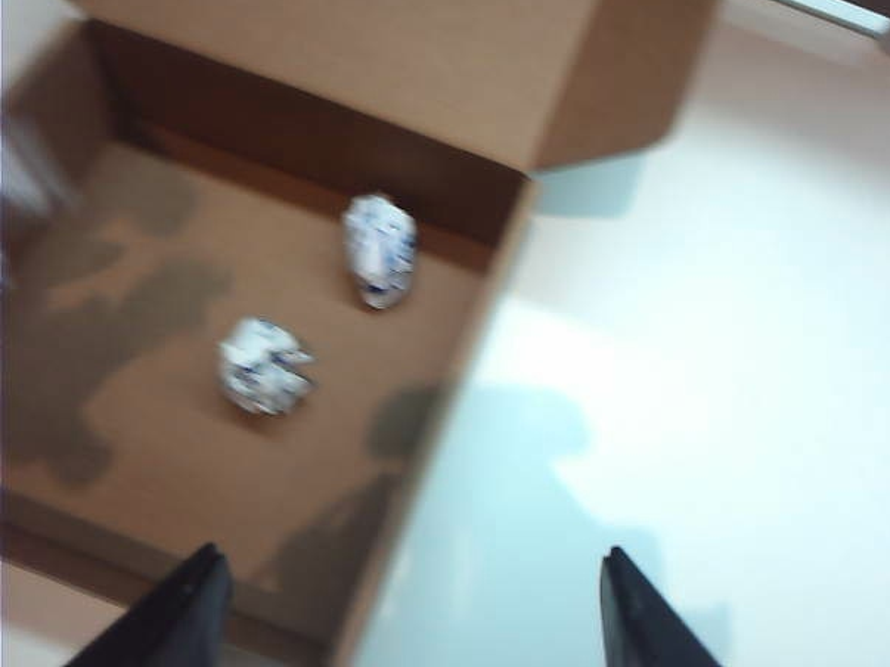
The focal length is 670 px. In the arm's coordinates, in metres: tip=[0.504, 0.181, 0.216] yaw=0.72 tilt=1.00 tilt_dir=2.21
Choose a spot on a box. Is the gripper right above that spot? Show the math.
Box: at (228, 98)
Where the gripper would land: (398, 610)
Error right in the picture ~ -0.087 m
Error up in the picture ~ 0.196 m
Picture right, in the arm's axes = (cos(yaw), sin(yaw)) = (cos(0.72), sin(0.72)) = (0.752, 0.659)
Picture up, in the arm's axes = (-sin(yaw), cos(yaw)) = (-0.659, 0.752)
Move = error right * picture right + error up * picture up = -0.087 * (0.752, 0.659) + 0.196 * (-0.659, 0.752) = (-0.195, 0.090) m
New position = tip + move = (0.504, 0.181) + (-0.195, 0.090) = (0.309, 0.271) m
Distance to move = sqrt((-0.195)**2 + 0.090**2) = 0.215 m
Lined up (within 0.02 m)? 0.215 >= 0.02, so no
